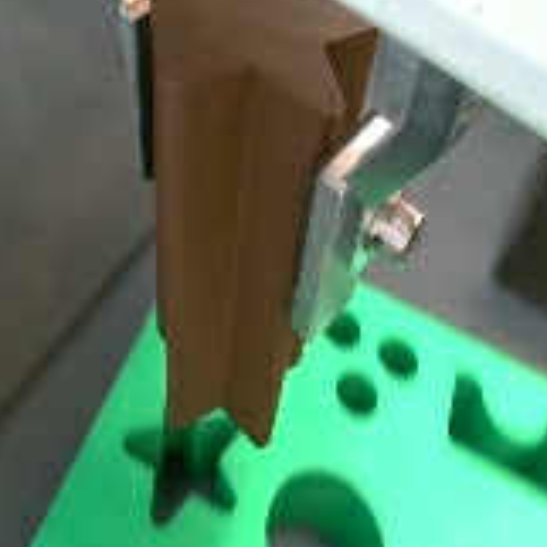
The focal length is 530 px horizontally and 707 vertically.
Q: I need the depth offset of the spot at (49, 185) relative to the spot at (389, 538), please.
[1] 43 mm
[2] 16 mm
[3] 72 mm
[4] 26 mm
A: [3] 72 mm
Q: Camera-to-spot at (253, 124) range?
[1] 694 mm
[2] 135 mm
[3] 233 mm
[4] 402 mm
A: [2] 135 mm
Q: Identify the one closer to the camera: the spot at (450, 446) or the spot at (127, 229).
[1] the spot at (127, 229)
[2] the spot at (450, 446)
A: [2] the spot at (450, 446)
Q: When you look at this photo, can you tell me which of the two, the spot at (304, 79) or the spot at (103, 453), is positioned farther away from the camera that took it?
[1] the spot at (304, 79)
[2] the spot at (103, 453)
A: [2] the spot at (103, 453)
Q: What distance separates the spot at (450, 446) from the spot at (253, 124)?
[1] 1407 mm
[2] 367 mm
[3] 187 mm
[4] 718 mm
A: [3] 187 mm
